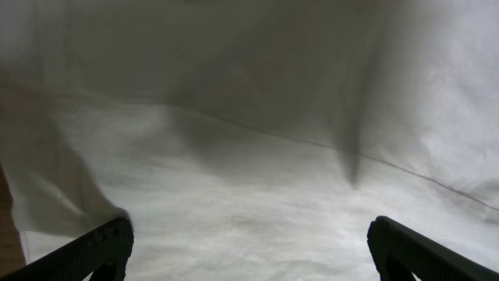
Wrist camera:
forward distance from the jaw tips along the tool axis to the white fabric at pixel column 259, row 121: 0.015 m.
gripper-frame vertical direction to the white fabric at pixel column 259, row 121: Up.
